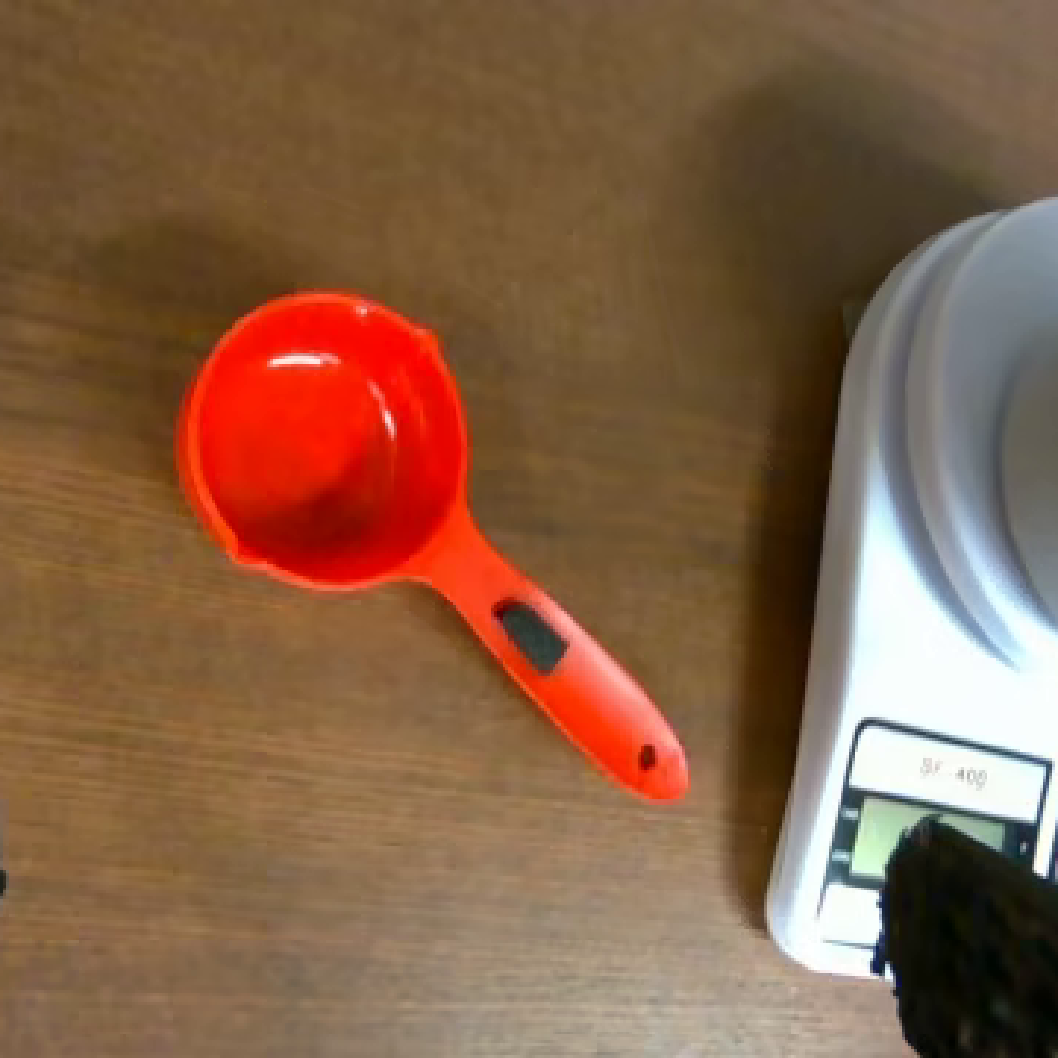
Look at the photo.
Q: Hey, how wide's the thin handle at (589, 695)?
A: 1.9 centimetres.
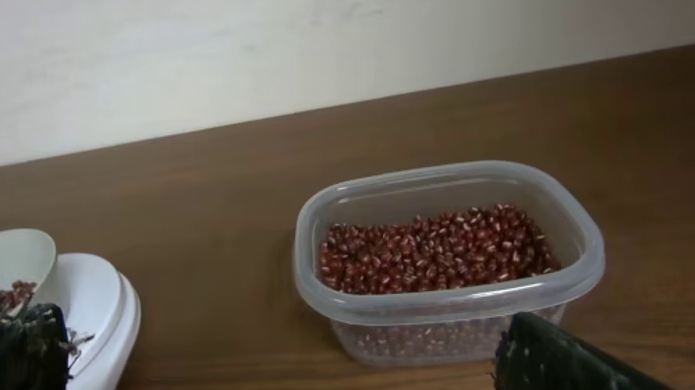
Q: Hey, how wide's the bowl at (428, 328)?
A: 15.5 centimetres.
